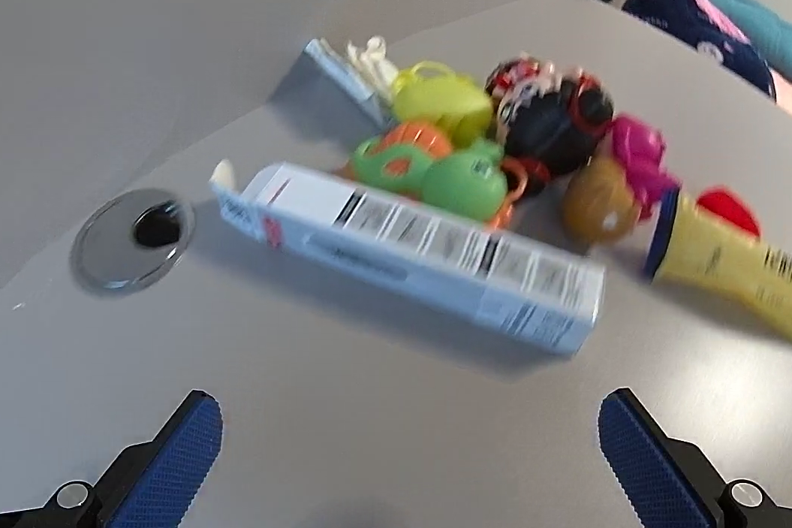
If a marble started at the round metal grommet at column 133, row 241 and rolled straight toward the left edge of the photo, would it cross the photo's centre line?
no
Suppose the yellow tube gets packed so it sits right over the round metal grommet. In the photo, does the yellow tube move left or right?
left
